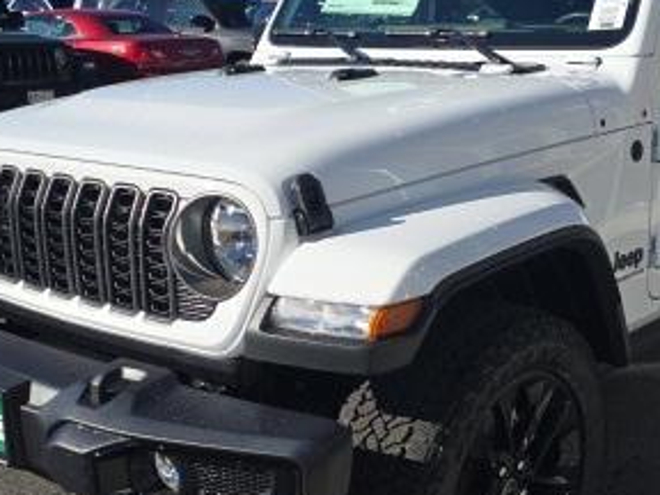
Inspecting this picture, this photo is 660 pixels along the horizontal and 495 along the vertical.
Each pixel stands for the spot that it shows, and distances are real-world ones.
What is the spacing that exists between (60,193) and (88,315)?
33 cm

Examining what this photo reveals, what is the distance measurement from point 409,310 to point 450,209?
43 centimetres

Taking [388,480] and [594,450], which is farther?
[594,450]

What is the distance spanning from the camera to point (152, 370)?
244cm

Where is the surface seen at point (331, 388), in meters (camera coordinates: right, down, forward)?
(0.00, 0.33, 2.51)

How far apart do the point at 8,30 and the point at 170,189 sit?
10557 mm

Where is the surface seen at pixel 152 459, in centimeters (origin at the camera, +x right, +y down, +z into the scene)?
(-37, 45, 228)

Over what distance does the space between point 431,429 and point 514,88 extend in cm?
113

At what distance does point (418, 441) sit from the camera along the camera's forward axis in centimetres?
228

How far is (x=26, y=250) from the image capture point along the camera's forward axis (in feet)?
9.32

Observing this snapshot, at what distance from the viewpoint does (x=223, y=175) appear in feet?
7.78

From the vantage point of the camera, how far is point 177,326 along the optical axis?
2449 mm

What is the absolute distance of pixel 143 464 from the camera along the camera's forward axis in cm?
228

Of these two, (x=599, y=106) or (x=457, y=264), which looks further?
(x=599, y=106)

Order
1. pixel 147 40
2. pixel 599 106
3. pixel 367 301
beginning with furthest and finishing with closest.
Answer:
pixel 147 40 → pixel 599 106 → pixel 367 301

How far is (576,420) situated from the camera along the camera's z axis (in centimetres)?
279

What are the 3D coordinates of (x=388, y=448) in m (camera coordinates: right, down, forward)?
(0.13, 0.43, 2.29)

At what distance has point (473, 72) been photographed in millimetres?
3258

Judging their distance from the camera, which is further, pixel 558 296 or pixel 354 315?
pixel 558 296

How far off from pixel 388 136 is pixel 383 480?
0.81m

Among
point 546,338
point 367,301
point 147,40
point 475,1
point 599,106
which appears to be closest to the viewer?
point 367,301

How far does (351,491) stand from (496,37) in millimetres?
1728

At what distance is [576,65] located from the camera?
3.27 m
